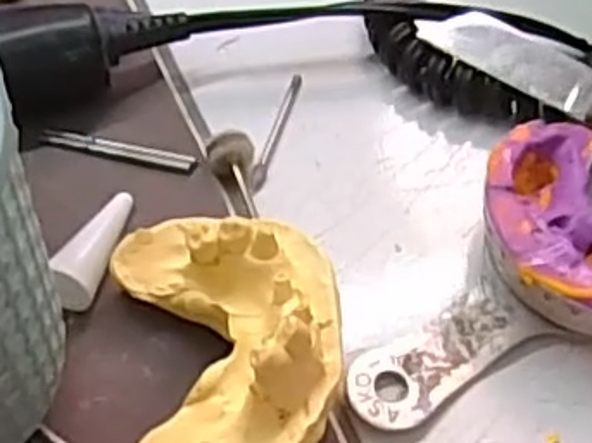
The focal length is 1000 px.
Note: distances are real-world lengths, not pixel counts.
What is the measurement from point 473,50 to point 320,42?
5.0cm

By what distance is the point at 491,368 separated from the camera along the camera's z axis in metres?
0.239

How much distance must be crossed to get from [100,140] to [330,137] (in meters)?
0.064

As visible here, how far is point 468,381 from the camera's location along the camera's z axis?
0.776 ft

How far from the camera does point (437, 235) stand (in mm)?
262

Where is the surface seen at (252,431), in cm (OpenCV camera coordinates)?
(-0.9, 4.4, 21.0)

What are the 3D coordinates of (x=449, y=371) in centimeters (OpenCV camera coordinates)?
(3.7, 3.6, 23.7)

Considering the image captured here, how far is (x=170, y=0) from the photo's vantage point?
0.316 metres

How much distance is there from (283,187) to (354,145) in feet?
0.080

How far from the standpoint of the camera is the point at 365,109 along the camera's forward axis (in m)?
0.286

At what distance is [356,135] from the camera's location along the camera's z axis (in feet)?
0.922

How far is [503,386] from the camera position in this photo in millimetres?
237

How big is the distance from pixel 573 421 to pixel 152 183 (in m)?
0.122

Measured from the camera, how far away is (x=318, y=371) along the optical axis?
21.3cm

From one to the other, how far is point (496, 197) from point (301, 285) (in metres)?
0.054

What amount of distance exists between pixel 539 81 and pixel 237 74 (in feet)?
0.290

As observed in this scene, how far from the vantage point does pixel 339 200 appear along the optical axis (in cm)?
27.0

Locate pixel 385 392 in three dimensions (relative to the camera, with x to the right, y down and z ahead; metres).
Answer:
(0.021, 0.040, 0.235)
